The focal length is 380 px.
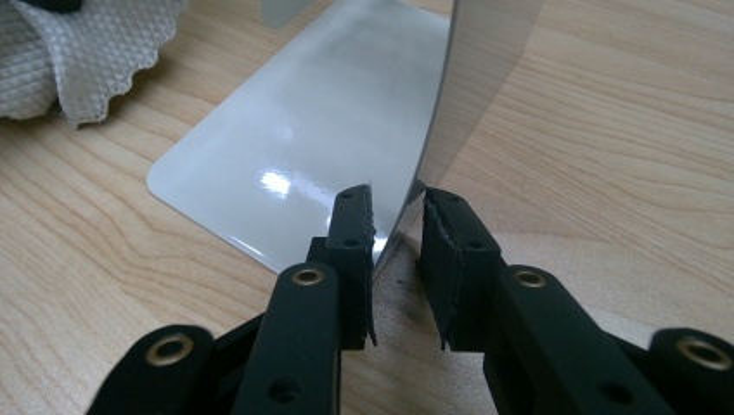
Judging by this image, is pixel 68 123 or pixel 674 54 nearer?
pixel 68 123

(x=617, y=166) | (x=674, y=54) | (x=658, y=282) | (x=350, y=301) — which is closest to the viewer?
(x=350, y=301)

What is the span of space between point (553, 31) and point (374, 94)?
3.58 inches

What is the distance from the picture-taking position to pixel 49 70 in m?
0.13

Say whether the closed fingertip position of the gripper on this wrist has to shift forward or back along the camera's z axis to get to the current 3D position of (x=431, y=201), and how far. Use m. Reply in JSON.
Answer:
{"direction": "back", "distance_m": 0.025}

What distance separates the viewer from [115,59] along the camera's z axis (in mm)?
134

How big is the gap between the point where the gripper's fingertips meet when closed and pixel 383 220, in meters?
0.007

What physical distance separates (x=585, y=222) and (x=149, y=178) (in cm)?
14.3

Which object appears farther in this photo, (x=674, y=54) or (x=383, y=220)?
(x=674, y=54)

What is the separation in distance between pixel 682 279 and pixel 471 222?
0.08 meters

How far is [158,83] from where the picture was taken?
0.493 feet

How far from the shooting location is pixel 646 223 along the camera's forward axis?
0.12m

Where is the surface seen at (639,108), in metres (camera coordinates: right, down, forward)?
(0.106, -0.038, 0.144)

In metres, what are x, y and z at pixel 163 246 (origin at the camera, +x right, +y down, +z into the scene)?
(-0.062, 0.012, 0.114)

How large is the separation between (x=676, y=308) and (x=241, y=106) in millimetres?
155

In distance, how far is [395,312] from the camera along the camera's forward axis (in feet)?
0.34

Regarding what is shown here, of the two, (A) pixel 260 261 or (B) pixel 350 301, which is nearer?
(B) pixel 350 301

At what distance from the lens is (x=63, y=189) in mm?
124

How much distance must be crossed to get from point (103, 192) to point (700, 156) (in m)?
0.21

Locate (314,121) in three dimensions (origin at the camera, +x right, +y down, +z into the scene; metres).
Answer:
(-0.019, -0.032, 0.139)

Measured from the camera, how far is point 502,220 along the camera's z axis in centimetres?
11.9

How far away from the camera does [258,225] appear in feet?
0.38

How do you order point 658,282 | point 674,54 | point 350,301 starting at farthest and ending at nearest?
point 674,54, point 658,282, point 350,301

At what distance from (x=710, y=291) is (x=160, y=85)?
200 millimetres

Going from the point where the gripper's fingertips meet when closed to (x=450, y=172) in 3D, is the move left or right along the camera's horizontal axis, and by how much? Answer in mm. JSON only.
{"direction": "right", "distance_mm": 20}

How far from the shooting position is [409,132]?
13.7cm

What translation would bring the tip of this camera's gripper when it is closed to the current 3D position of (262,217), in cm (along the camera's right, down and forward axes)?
(-4.2, -0.3, 0.6)
